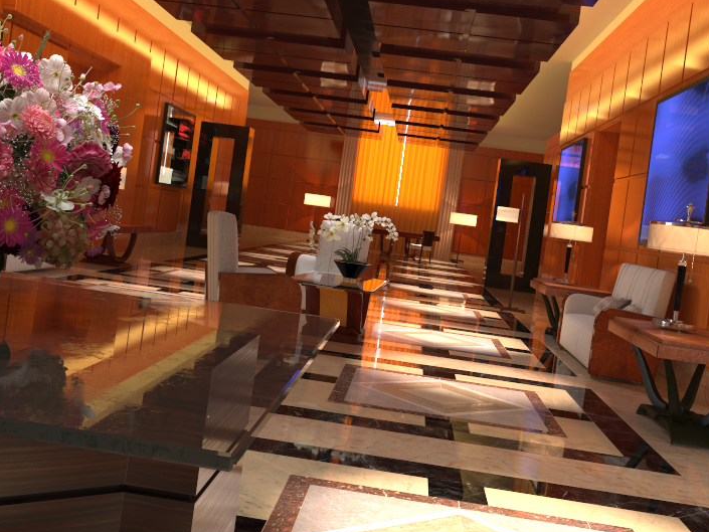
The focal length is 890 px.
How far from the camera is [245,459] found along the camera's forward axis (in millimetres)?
3743

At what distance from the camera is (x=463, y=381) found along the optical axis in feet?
20.8

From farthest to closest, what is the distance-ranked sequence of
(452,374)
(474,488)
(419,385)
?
(452,374) > (419,385) > (474,488)

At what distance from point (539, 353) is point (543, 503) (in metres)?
4.82

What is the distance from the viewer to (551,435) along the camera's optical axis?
4.98 meters

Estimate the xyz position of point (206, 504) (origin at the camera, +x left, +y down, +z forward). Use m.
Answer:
(0.30, 0.48, 1.83)

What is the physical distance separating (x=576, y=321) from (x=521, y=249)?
20.7 metres

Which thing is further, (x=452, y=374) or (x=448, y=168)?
(x=448, y=168)

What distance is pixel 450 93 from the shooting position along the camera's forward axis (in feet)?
49.2

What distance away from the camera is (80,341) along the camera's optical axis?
178cm

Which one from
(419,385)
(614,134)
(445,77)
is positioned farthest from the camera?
(445,77)

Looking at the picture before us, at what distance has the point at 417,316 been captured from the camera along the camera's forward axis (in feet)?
33.7

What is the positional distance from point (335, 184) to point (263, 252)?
34.5 ft

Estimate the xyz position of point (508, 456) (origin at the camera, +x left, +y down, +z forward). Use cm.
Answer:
(-75, 92, 440)

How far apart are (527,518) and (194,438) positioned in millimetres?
2557

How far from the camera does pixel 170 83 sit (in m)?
15.6

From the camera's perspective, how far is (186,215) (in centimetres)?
1806

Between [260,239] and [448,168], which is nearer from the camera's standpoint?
[260,239]

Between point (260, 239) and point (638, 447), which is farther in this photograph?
point (260, 239)

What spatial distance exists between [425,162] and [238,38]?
55.1 ft

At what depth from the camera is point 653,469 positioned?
4.54m

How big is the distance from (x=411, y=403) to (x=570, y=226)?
4.85 metres

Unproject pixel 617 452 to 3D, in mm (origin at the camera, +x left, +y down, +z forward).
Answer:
(-1395, 982, 4812)
